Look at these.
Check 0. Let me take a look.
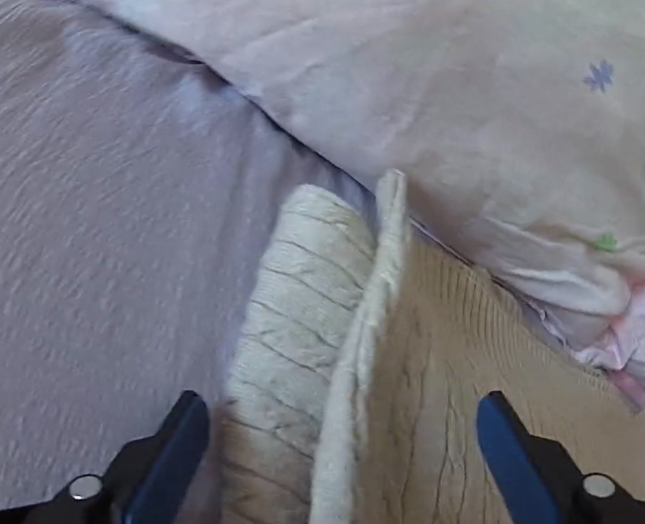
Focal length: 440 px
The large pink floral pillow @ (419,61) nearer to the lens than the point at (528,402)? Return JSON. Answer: {"value": true}
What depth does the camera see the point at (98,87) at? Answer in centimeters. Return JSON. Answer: {"value_cm": 14.9}
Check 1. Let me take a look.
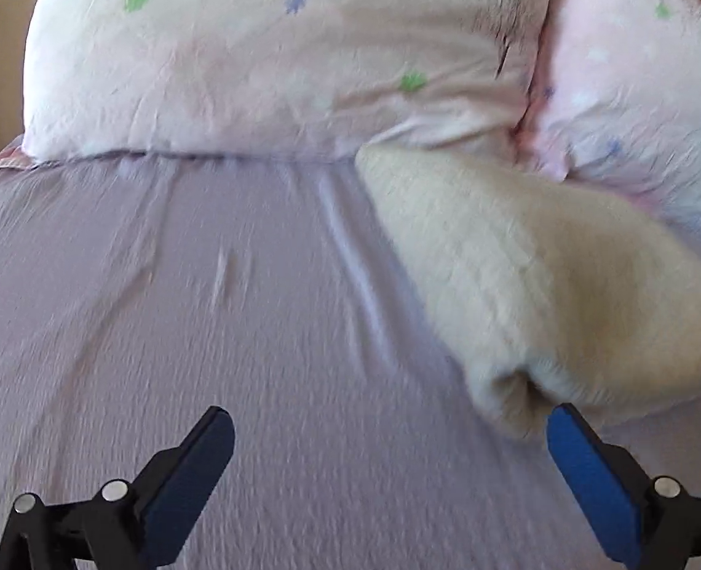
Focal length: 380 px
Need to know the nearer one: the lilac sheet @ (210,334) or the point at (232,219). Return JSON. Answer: {"value": "lilac sheet @ (210,334)"}
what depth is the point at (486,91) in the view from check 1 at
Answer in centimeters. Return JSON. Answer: {"value_cm": 29.1}
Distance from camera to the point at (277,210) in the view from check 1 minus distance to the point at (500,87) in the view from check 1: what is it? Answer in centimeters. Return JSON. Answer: {"value_cm": -4.0}
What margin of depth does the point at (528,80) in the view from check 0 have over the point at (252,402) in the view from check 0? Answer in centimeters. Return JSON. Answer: {"value_cm": 4.3}
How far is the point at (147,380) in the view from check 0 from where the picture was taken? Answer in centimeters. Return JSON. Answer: {"value_cm": 11.0}
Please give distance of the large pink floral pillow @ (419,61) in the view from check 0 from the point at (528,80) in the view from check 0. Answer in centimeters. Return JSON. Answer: {"value_cm": 5.2}
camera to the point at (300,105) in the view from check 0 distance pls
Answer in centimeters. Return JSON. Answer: {"value_cm": 18.4}
